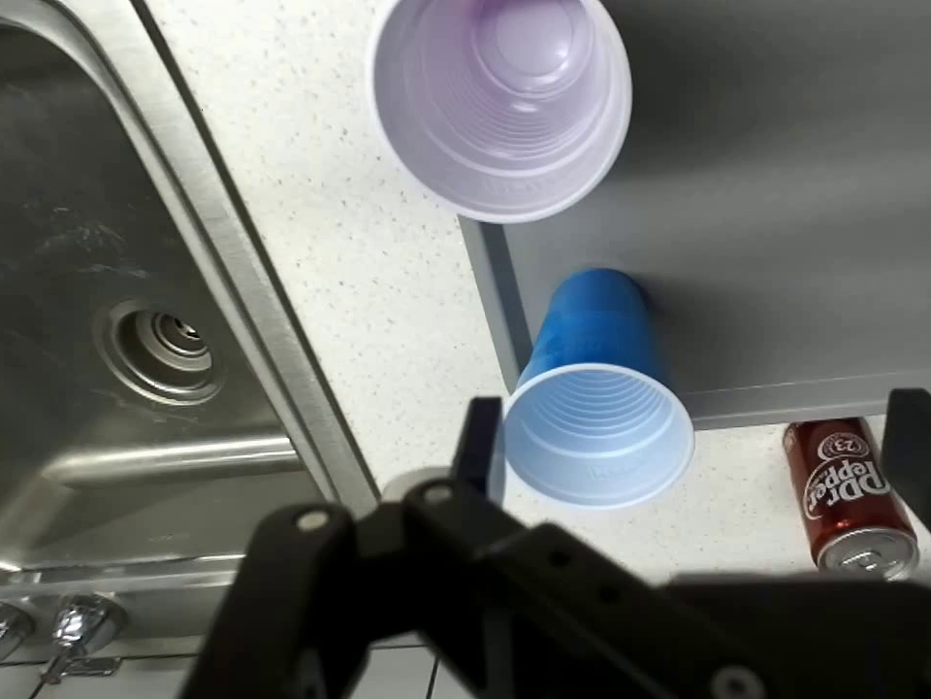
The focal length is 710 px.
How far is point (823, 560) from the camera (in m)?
0.393
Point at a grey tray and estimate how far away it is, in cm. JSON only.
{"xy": [880, 210], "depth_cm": 38.0}
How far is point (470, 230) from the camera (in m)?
0.395
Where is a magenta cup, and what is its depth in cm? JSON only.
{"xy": [500, 81], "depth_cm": 35.8}
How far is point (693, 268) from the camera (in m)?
0.408
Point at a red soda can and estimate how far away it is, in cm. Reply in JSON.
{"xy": [858, 527], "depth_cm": 38.5}
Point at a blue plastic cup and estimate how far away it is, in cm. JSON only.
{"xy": [595, 423], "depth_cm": 35.3}
